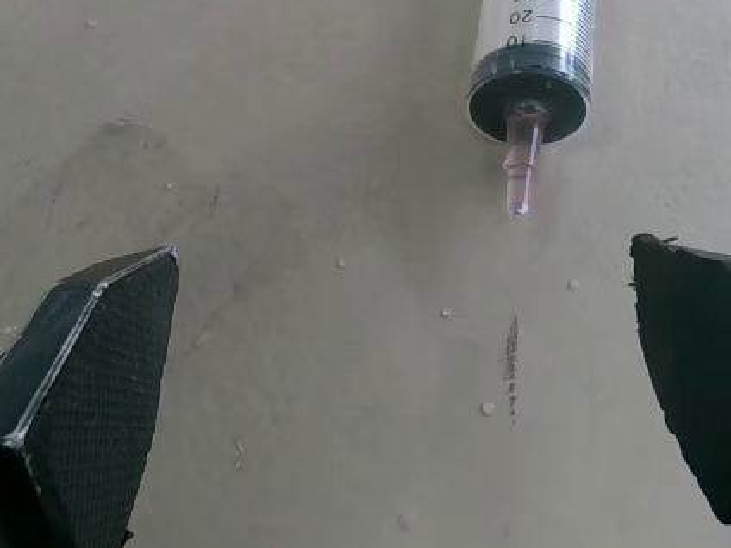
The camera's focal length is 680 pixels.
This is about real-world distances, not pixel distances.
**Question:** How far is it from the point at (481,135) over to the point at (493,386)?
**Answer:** 7.9 centimeters.

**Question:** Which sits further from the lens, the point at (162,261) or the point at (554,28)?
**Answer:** The point at (554,28).

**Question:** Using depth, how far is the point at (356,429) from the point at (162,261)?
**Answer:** 9.7 centimeters.

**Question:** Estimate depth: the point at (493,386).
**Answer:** 18.1 centimeters.

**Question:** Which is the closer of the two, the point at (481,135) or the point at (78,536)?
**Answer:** The point at (78,536).

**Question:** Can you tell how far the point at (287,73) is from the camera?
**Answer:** 23.3 centimeters.

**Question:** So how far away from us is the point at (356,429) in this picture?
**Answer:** 17.9 centimeters.

